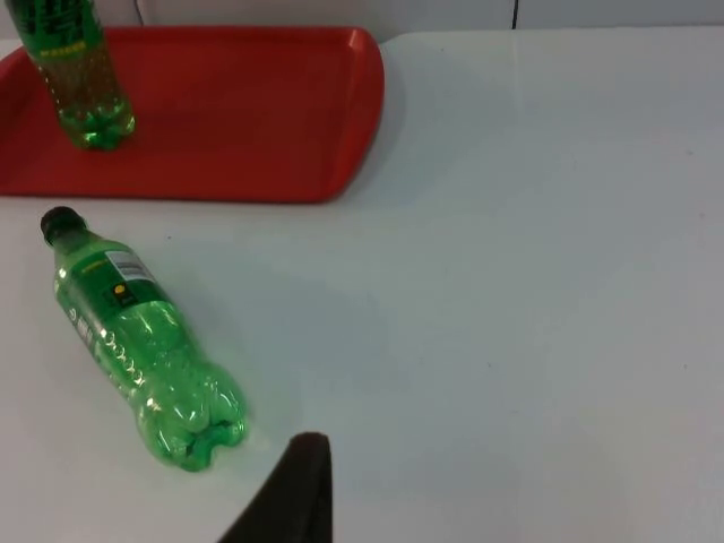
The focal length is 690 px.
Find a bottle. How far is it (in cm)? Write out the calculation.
Location: (187, 404)
Edge pixels: (95, 358), (176, 309)
Span in pixels = √((176 - 95)² + (358 - 309)²) = 95 px
True span ≈ 5.7 cm
Distance = focal length · true span / span in pixels = 690 · 5.7 / 95 = 41.4 cm
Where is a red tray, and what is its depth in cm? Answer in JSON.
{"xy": [252, 113], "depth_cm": 65.5}
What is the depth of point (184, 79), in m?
0.698
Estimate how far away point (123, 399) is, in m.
0.462
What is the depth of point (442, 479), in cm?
41.2
